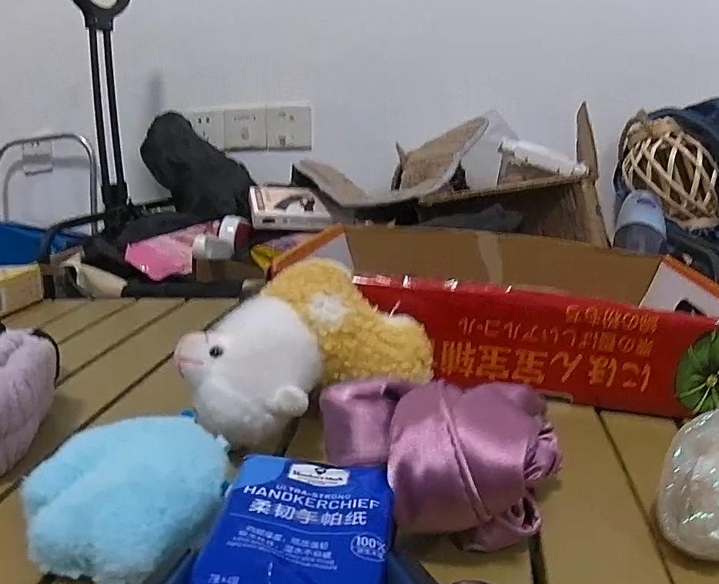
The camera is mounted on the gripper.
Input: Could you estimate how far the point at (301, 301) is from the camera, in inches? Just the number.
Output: 11.4
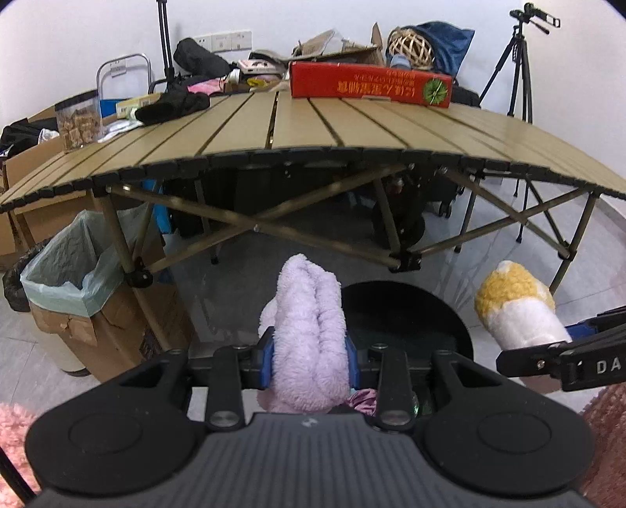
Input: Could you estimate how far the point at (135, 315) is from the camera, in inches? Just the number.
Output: 16.5
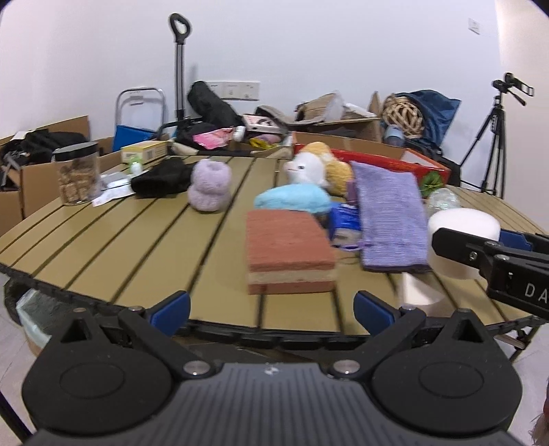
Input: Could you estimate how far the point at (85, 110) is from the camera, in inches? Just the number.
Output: 42.0
